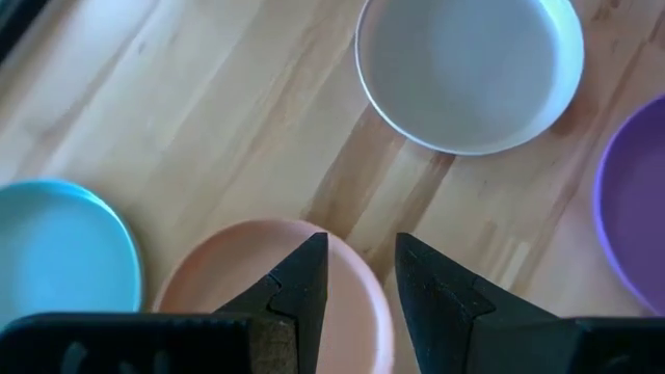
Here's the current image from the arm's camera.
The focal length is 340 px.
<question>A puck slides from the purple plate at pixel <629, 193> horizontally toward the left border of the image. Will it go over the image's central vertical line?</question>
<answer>Yes.</answer>
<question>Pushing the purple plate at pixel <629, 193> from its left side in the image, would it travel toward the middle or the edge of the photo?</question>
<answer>The edge.</answer>
